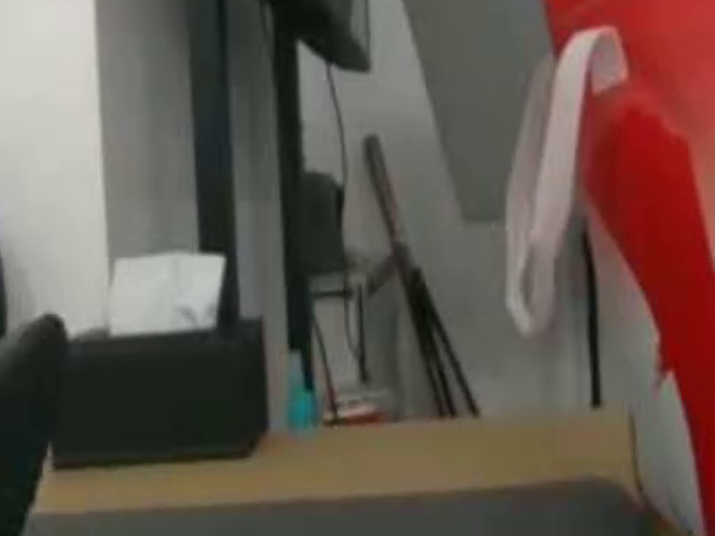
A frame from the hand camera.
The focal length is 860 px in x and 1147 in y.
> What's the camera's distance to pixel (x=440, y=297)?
3.323m
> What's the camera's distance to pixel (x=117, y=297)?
0.911m
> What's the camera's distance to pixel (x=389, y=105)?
3.257m
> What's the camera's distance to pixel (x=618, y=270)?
0.481m
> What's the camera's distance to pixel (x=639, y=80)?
0.436m
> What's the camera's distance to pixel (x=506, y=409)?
3.340m
